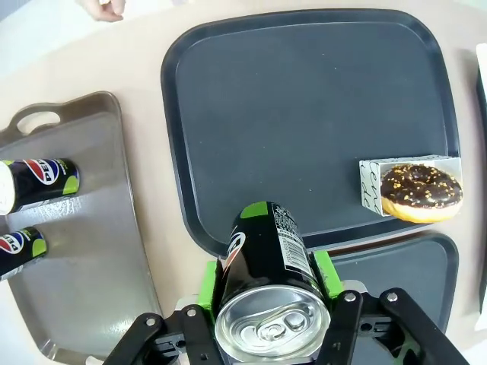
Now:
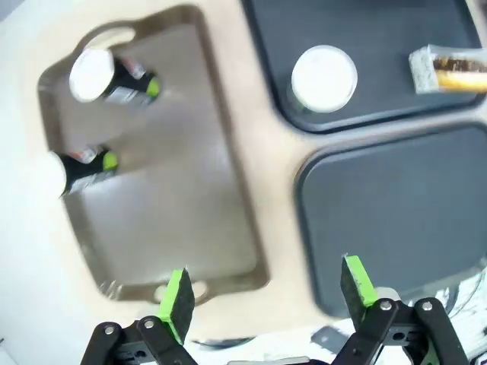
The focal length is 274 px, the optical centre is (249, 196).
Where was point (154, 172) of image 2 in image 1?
[78, 262]
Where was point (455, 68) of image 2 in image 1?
[407, 196]
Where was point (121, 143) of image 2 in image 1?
[50, 228]
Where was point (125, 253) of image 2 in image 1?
[60, 323]
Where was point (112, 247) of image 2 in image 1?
[49, 315]
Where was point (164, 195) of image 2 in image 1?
[89, 285]
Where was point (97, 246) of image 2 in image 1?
[36, 311]
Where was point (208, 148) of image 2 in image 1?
[125, 251]
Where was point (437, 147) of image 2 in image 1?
[379, 264]
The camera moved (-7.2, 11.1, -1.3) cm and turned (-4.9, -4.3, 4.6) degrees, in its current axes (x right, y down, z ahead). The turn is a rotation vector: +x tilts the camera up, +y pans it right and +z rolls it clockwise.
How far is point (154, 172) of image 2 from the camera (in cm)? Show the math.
Same point in image 1: (78, 262)
Lens distortion: too large to triangulate
Depth by eye ≈ 35.3 cm
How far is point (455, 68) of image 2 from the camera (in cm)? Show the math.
Same point in image 1: (407, 196)
Lens distortion: too large to triangulate
Depth by eye ≈ 21.9 cm
